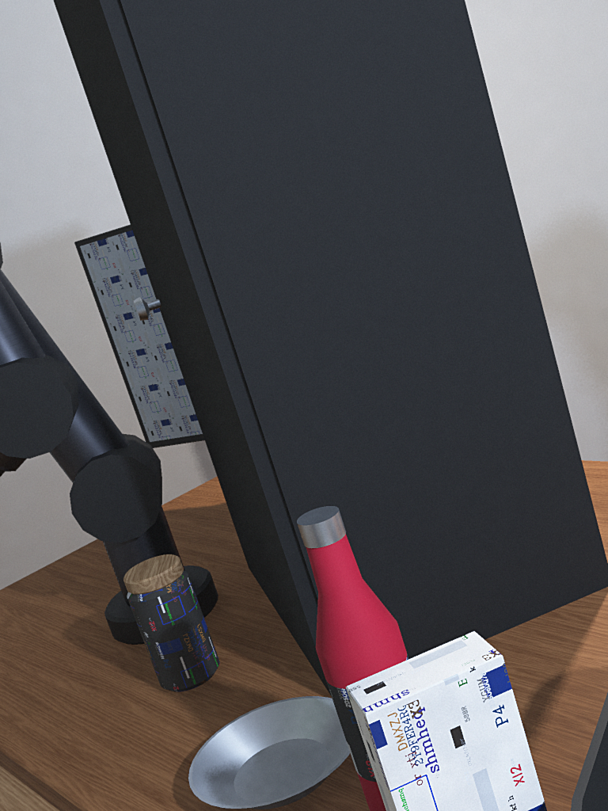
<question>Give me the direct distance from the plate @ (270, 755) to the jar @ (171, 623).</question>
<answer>19.2 centimetres</answer>
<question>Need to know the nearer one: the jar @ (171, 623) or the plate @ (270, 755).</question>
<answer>The plate</answer>
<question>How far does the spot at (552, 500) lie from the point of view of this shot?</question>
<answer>91.7 centimetres</answer>
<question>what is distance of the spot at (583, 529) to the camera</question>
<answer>93.0 centimetres</answer>
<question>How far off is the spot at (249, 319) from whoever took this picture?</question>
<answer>82.1 centimetres</answer>
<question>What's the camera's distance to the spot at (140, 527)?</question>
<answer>111.9 centimetres</answer>
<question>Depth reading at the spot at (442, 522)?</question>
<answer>89.2 centimetres</answer>
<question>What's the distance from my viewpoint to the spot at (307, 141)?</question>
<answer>81.1 centimetres</answer>
